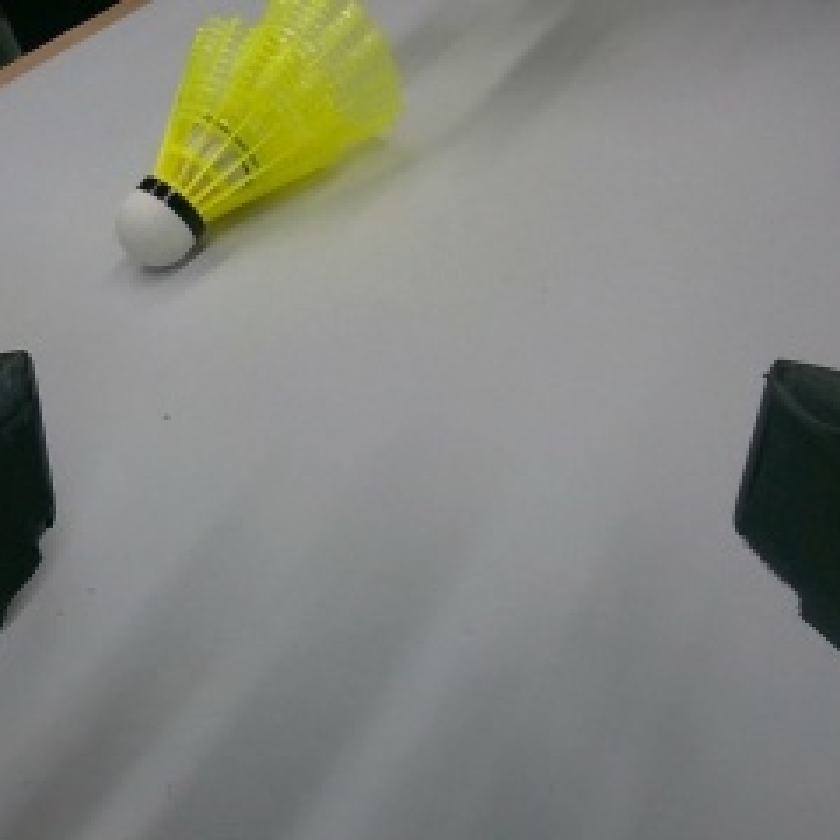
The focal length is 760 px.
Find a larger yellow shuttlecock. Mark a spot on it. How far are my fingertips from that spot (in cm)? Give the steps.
Where the fingertips would meet: at (407, 434), depth ≈ 11.2 cm
Larger yellow shuttlecock: at (292, 89), depth ≈ 25.9 cm
Forward = object depth − fingertip depth = 25.9 − 11.2 = 14.7 cm
Right of the fingertips ≈ -2.6 cm
Down from the fingertips ≈ -11.6 cm
Distance = √(forward² + right² + down²) = √(14.7² + (-2.6)² + (-11.6)²) = 18.9 cm
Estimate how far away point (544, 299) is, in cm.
21.5
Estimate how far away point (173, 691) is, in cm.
15.2
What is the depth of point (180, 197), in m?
0.25
